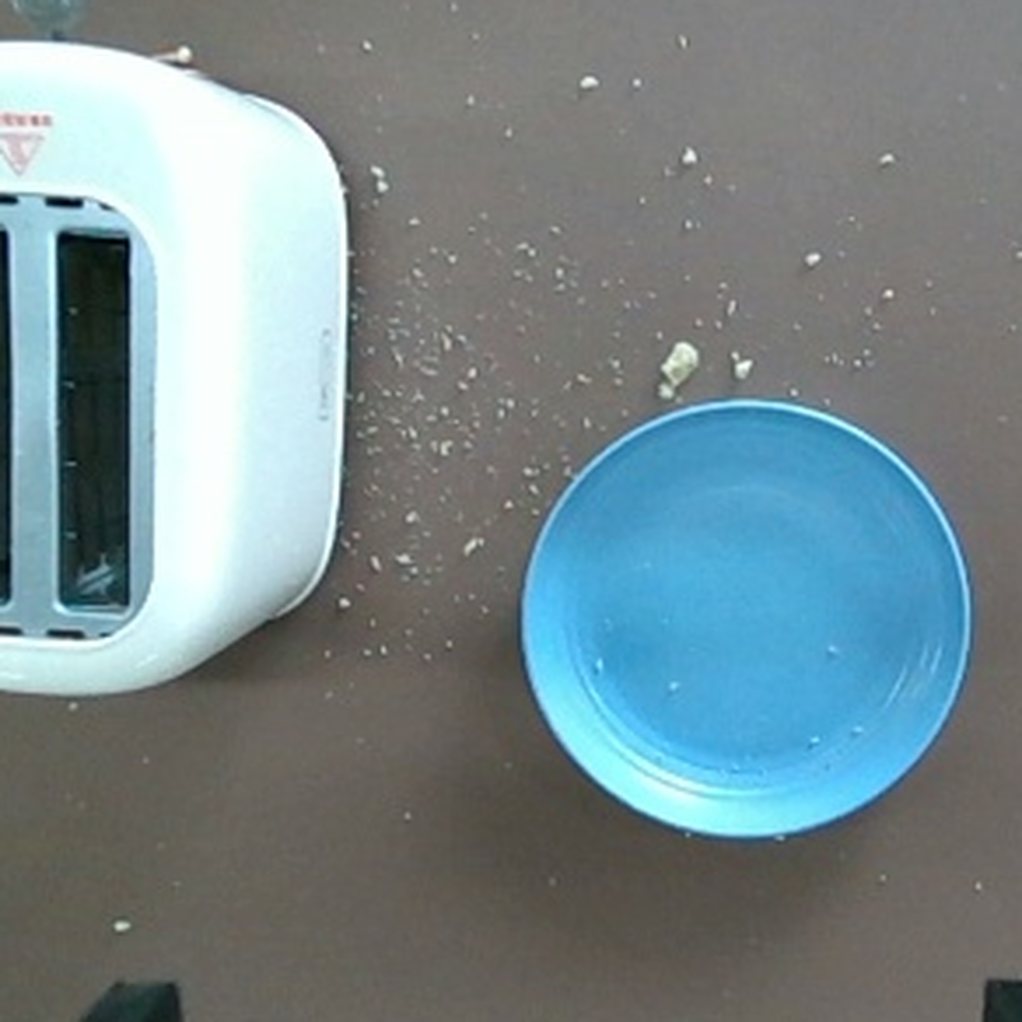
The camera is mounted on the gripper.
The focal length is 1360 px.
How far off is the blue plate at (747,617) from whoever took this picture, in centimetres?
roughly 61.9 centimetres
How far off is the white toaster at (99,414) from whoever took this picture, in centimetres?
roughly 47.1 centimetres
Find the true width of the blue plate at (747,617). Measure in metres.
roughly 0.198 metres
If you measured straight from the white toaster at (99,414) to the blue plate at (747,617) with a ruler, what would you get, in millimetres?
roughly 289 millimetres
